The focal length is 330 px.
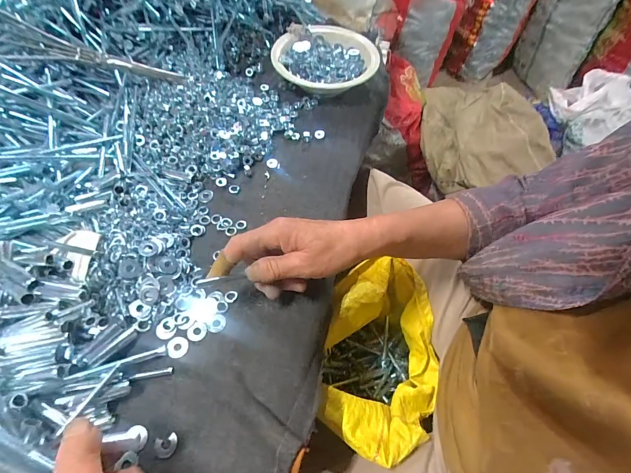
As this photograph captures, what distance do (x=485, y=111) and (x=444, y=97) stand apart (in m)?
0.12

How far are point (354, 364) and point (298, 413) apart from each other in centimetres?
27.7

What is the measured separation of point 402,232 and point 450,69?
146.1 centimetres

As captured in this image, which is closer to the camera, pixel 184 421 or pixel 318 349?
pixel 184 421

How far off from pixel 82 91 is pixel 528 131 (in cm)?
79.8

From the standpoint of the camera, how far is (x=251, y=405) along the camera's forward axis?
28.3cm

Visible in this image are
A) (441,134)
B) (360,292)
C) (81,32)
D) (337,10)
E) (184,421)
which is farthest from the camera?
(441,134)

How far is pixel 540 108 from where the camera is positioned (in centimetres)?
78.3

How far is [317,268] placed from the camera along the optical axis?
0.29 metres

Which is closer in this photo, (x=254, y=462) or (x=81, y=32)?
(x=254, y=462)

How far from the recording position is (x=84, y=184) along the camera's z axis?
1.350ft

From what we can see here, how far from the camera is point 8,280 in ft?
1.00

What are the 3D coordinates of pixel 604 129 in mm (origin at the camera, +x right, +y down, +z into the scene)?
(650, -242, 739)

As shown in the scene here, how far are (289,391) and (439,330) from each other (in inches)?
9.89

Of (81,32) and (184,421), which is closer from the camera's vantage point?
(184,421)

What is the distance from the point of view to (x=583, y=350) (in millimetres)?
212

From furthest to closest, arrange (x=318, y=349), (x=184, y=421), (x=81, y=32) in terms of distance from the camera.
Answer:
1. (x=81, y=32)
2. (x=318, y=349)
3. (x=184, y=421)

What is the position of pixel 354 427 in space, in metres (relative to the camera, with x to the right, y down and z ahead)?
(0.042, 0.206, 0.354)

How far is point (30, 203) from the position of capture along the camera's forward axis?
1.162 ft

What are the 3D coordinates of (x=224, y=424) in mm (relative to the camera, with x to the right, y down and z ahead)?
(-77, 160, 279)

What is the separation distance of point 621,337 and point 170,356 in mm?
344

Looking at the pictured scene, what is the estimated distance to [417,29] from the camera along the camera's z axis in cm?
102.1

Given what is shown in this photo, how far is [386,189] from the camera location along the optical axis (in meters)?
0.54
